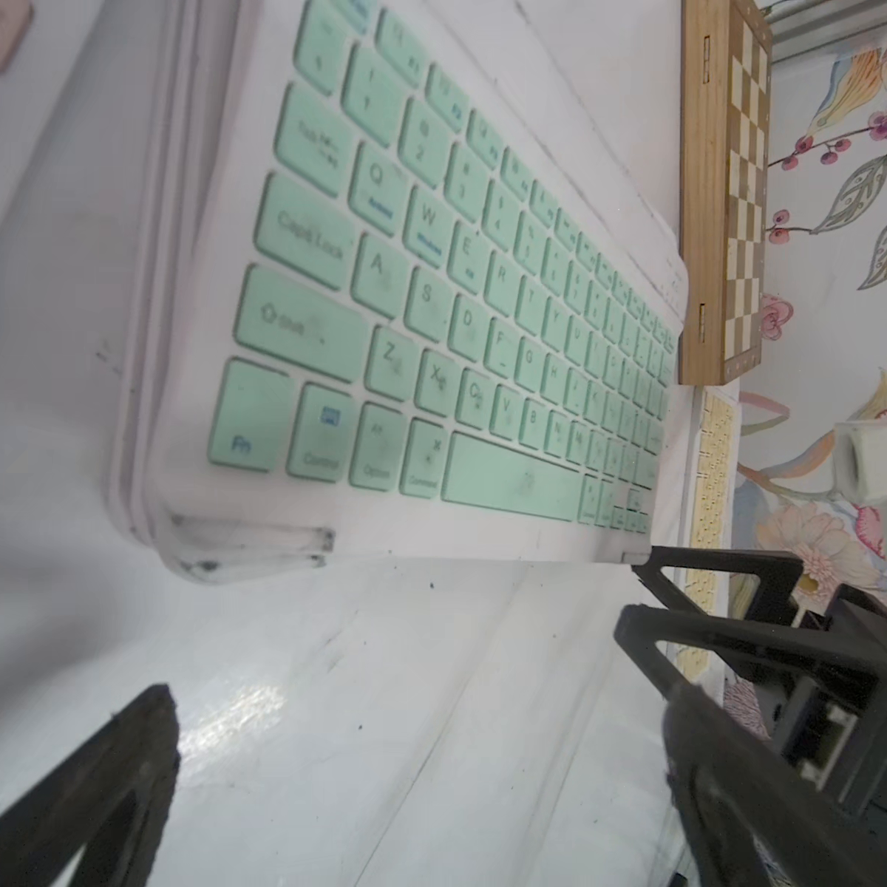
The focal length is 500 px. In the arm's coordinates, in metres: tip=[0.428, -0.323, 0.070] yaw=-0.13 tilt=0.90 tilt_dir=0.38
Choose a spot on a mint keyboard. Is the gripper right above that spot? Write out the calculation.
Mint keyboard: pixel (477, 340)
Where the gripper would land: (268, 623)
Error right in the picture ≈ 0.048 m
Error up in the picture ≈ 0.072 m
Picture right, in the arm's axes = (cos(yaw), sin(yaw)) = (cos(-0.13), sin(-0.13)) = (0.992, -0.130)
Picture up, in the arm's axes = (-sin(yaw), cos(yaw)) = (0.130, 0.992)
Move = error right * picture right + error up * picture up = 0.048 * (0.992, -0.130) + 0.072 * (0.130, 0.992) = (0.057, 0.065) m
Target = tip + move = (0.428, -0.323) + (0.057, 0.065) = (0.485, -0.258) m
Distance to move = sqrt(0.057^2 + 0.065^2) = 0.086 m
Lined up (within 0.02 m)? 0.086 >= 0.02, so no
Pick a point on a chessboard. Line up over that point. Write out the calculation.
Chessboard: pixel (723, 103)
Where the gripper would land: (268, 623)
Error right in the picture ≈ 0.308 m
Error up in the picture ≈ 0.231 m
Picture right, in the arm's axes = (cos(yaw), sin(yaw)) = (cos(-0.13), sin(-0.13)) = (0.992, -0.130)
Picture up, in the arm's axes = (-sin(yaw), cos(yaw)) = (0.130, 0.992)
Move = error right * picture right + error up * picture up = 0.308 * (0.992, -0.130) + 0.231 * (0.130, 0.992) = (0.336, 0.189) m
Target = tip + move = (0.428, -0.323) + (0.336, 0.189) = (0.764, -0.134) m
Distance to move = sqrt(0.336^2 + 0.189^2) = 0.386 m
Already lined up (within 0.02 m)? 0.386 >= 0.02, so no
